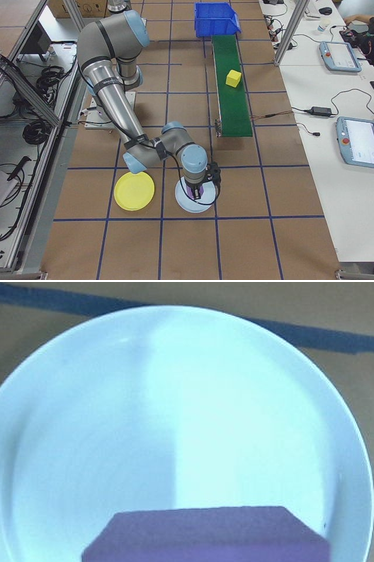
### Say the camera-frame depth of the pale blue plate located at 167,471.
About 0.237 meters.

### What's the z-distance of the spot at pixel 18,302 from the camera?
About 0.229 meters.

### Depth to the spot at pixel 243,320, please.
About 0.222 meters.

